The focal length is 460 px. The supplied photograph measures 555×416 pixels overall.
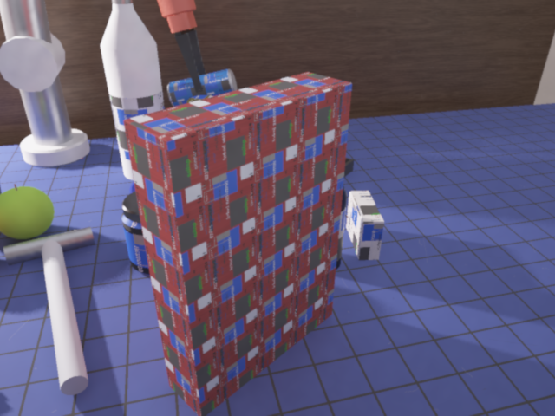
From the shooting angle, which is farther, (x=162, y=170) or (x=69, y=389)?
(x=69, y=389)

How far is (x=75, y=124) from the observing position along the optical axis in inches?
42.79

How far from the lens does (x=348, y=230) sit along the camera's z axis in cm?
70.6

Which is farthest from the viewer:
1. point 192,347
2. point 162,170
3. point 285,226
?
point 285,226

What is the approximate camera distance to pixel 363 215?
62.7 cm

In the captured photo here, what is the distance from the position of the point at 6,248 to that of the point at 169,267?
0.38 m

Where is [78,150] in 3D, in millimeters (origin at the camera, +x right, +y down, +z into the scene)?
(-390, -113, 914)

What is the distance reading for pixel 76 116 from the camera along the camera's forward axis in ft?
3.54

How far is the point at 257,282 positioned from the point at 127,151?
50.7cm

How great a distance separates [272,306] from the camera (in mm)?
450

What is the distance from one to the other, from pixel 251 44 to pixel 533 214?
28.02 inches

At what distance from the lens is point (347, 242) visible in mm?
685

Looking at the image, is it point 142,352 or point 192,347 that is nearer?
point 192,347

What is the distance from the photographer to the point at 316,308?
0.52 m

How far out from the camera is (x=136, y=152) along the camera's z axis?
327 millimetres

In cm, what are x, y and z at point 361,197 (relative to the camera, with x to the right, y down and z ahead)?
(12.3, -1.6, 67.0)

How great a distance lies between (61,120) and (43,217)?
300 mm
